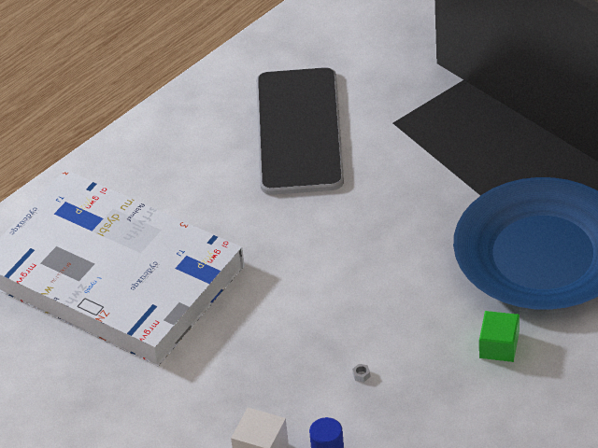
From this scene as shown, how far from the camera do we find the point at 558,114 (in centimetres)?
210.8

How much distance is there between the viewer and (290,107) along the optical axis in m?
2.166

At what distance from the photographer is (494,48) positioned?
6.960 ft

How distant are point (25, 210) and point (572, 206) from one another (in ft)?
1.561

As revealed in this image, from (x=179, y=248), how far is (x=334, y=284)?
5.28 inches

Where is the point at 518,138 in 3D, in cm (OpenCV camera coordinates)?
(19.4, -7.6, 213.1)

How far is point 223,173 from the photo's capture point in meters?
2.126

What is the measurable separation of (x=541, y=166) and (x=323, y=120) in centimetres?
20.0

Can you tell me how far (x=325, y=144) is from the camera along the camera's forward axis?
2131 millimetres

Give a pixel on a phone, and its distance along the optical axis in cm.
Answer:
(299, 131), 214.4 cm

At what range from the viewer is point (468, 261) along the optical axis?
6.612 feet

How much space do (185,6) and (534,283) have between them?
5.544 ft

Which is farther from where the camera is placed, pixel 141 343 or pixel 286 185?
pixel 286 185

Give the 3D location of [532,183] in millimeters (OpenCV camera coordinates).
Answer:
(200, -35, 2070)

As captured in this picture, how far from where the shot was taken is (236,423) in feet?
6.342

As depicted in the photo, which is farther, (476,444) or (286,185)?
(286,185)

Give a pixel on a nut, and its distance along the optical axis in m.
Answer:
(361, 376), 1.949 m

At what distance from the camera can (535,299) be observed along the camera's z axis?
1.985 m
